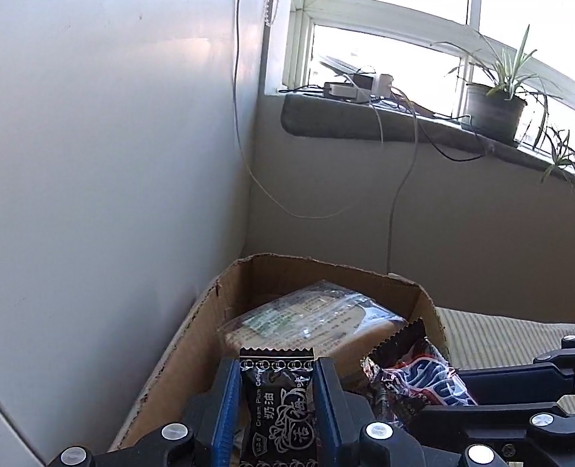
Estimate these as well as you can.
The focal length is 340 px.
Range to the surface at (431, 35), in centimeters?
about 113.7 cm
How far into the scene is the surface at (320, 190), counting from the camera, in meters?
about 0.672 m
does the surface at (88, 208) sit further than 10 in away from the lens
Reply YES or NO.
NO
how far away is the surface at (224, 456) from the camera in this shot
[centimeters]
about 7.0 cm
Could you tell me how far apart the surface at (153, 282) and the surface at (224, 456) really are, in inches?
about 9.2 in
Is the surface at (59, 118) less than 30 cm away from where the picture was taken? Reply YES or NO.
YES
